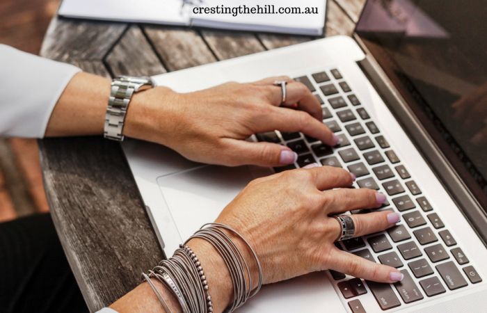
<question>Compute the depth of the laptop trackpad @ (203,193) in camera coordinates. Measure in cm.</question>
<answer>73.6</answer>
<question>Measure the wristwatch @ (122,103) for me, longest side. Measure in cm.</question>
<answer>6.4</answer>
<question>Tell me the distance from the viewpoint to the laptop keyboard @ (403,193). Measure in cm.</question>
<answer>73.9</answer>
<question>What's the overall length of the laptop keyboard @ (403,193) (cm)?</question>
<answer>22.9</answer>
